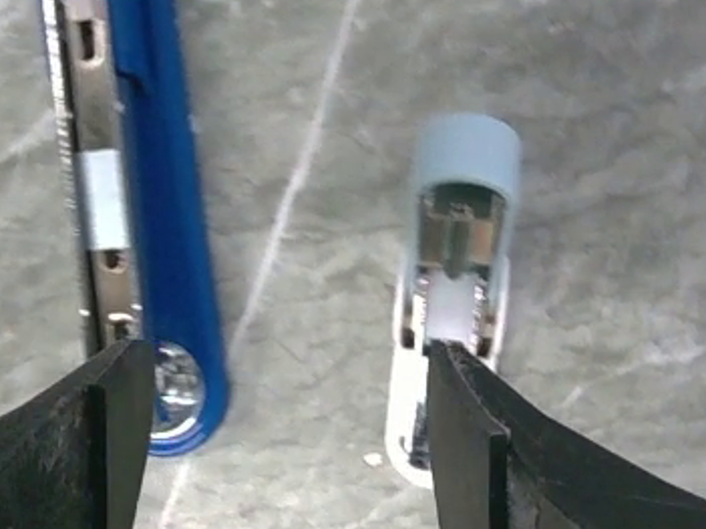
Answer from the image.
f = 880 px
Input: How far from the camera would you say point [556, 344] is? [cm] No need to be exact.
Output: 24
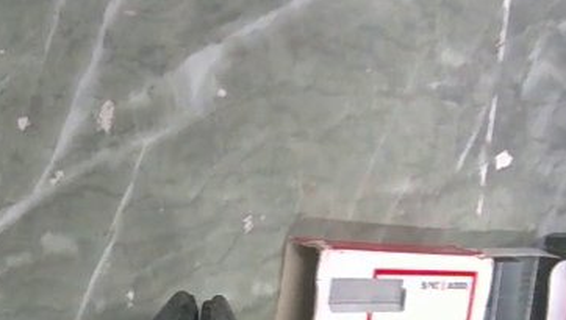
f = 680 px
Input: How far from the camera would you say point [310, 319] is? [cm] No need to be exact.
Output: 19
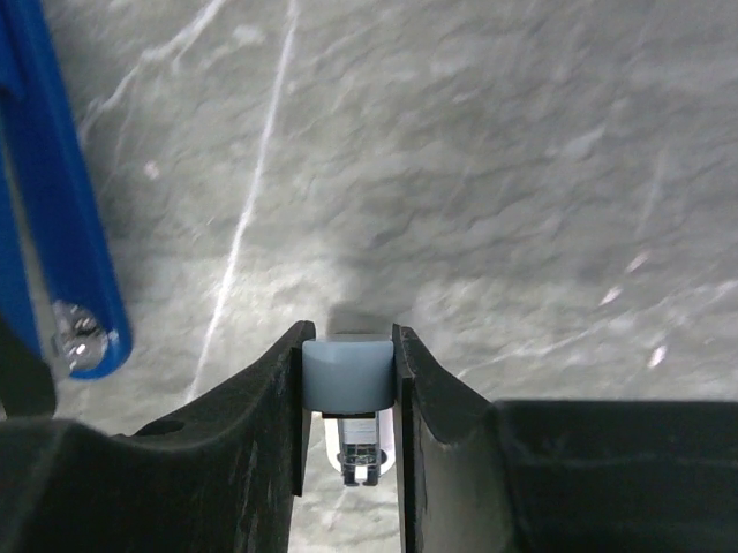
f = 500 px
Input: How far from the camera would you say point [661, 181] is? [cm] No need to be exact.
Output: 16
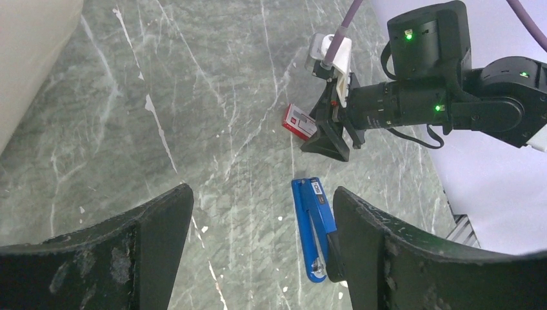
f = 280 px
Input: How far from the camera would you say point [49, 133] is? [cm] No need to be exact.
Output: 27
